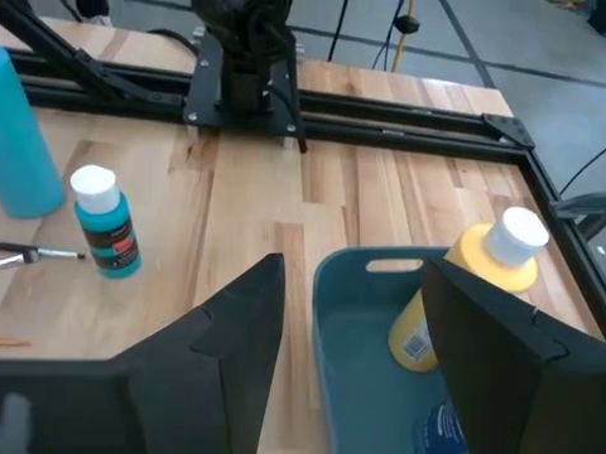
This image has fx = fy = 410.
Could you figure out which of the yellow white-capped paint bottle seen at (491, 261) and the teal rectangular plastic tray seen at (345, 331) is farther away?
teal rectangular plastic tray

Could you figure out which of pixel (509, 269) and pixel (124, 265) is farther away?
pixel (124, 265)

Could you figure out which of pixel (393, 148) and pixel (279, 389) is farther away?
pixel (393, 148)

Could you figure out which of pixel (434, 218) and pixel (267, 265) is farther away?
pixel (434, 218)

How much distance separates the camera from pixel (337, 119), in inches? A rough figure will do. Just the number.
20

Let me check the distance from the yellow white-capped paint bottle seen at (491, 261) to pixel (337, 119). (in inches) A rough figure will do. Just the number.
13

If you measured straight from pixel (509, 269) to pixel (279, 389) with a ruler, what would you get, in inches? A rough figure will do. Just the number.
7

